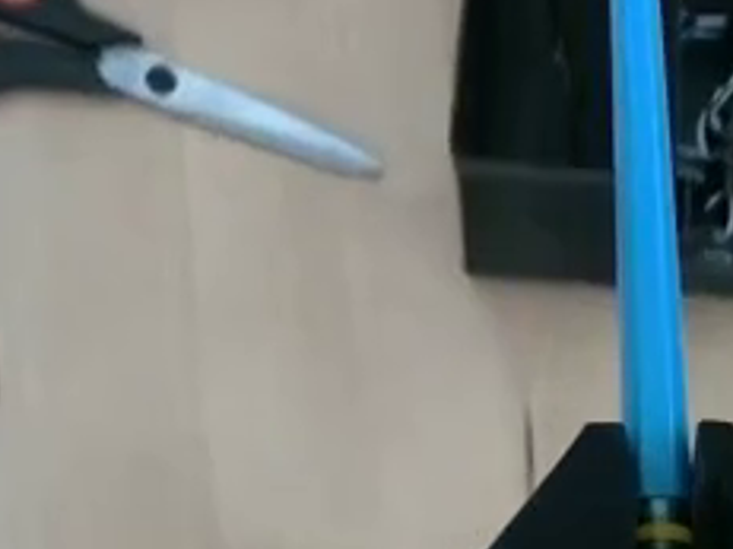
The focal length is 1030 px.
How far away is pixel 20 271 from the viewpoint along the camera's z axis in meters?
0.357

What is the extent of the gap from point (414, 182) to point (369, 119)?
28 millimetres

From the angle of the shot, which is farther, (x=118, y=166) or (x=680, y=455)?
(x=118, y=166)

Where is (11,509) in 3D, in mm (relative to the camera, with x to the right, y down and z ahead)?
(-107, 72, 334)

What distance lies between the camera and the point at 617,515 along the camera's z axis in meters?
0.079

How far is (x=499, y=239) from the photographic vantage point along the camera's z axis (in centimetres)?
30.4

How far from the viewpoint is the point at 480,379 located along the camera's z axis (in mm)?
325

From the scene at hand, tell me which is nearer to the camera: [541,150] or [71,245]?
[541,150]

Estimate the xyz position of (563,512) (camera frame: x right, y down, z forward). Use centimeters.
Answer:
(1.6, 1.9, 8.0)

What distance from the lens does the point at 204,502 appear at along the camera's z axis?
0.326m

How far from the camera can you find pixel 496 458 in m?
0.317

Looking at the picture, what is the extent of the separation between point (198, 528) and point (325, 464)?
42mm

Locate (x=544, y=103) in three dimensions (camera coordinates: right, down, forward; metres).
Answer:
(0.056, -0.053, 0.315)

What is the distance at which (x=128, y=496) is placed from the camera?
1.083 feet

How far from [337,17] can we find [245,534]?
0.584ft

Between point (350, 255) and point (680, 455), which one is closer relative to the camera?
point (680, 455)

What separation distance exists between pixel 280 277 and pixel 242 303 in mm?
15

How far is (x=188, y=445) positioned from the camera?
1.089 ft

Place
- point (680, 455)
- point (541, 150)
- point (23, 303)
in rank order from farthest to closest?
point (23, 303)
point (541, 150)
point (680, 455)

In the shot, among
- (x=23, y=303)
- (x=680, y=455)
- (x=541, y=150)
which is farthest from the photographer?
(x=23, y=303)

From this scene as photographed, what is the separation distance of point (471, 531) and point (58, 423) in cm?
13.4

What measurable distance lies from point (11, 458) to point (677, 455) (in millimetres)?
281

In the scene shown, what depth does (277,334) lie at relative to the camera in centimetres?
33.9
